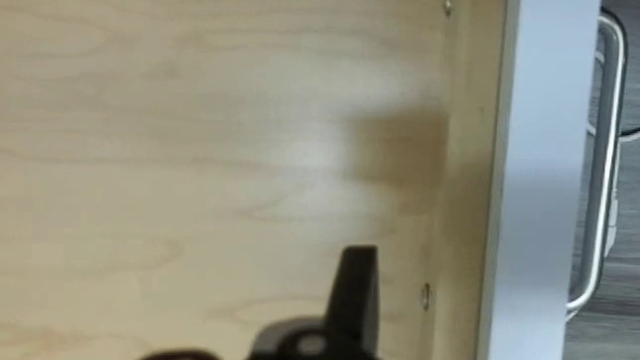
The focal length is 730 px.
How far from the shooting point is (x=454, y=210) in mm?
199

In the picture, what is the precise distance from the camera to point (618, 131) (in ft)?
3.203

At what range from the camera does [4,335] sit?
1.024 ft

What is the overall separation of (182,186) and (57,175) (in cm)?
4.7

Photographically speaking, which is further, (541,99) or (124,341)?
(124,341)

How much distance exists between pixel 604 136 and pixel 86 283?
0.837m

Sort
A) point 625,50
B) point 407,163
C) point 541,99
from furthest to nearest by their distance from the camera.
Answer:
point 625,50 → point 407,163 → point 541,99

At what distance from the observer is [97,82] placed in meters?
0.288

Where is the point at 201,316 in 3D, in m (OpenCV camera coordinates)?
(-0.046, 0.055, 0.302)

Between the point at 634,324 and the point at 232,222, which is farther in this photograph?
the point at 634,324

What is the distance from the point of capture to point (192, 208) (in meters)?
0.293

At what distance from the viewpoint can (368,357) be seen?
0.112 m

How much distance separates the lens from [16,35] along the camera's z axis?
0.948 ft

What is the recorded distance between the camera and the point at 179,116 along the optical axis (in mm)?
287

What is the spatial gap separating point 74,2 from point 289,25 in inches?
3.06

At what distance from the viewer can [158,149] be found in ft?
0.952

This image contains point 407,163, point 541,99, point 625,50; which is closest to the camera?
point 541,99

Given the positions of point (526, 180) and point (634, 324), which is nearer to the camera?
point (526, 180)

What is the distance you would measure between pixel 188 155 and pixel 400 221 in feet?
0.279

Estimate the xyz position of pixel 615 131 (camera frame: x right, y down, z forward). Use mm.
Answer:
(411, -68, 969)

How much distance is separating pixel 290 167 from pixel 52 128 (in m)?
0.089

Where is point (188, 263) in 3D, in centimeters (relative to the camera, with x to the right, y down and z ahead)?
(-5.1, 3.3, 29.8)
